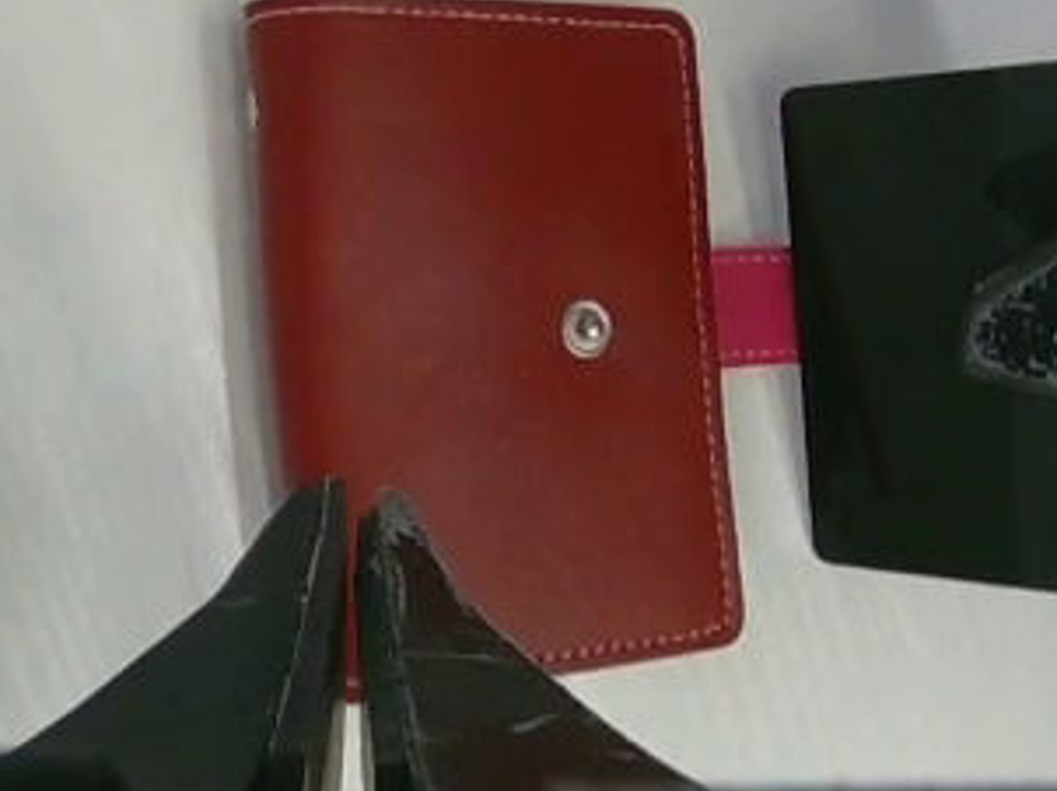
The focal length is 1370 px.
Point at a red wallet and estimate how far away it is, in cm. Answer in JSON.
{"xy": [477, 166], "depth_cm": 20.9}
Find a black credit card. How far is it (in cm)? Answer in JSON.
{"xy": [922, 176], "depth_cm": 22.2}
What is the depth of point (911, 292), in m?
0.23
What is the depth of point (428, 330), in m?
0.20
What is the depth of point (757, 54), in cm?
24.7
